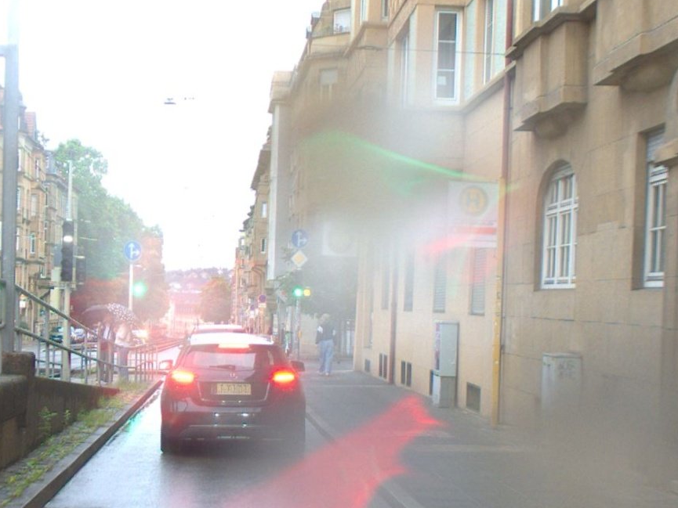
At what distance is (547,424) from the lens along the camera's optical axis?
15.7 metres

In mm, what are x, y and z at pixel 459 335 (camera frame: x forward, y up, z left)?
(23143, -1419, -2186)

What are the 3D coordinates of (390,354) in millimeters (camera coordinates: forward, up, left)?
(32490, -2468, -1323)

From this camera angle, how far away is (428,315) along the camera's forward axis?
27.1 metres

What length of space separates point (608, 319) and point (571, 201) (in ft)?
8.86

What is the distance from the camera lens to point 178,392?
14575 millimetres

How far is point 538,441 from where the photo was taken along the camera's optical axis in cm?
1633

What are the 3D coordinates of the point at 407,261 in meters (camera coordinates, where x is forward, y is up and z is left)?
(30.36, -0.17, -1.62)

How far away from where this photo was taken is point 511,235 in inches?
771

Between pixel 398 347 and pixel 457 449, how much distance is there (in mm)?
16190

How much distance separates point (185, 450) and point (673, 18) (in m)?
6.96

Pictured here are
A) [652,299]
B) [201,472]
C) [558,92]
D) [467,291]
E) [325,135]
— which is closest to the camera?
[652,299]

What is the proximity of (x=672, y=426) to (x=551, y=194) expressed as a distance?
6423mm

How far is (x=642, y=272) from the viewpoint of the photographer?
1366 cm

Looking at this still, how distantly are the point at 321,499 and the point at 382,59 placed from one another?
2147 centimetres

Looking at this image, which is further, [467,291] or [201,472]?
[467,291]

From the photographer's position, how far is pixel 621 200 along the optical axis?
14.3 metres

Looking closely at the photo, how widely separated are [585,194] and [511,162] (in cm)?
389

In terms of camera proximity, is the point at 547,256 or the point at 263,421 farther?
the point at 547,256

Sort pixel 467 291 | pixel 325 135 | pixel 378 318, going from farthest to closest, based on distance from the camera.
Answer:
1. pixel 325 135
2. pixel 378 318
3. pixel 467 291

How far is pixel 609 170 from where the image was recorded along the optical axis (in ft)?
48.6

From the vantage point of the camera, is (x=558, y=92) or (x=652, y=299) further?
(x=558, y=92)

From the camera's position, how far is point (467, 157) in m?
23.4
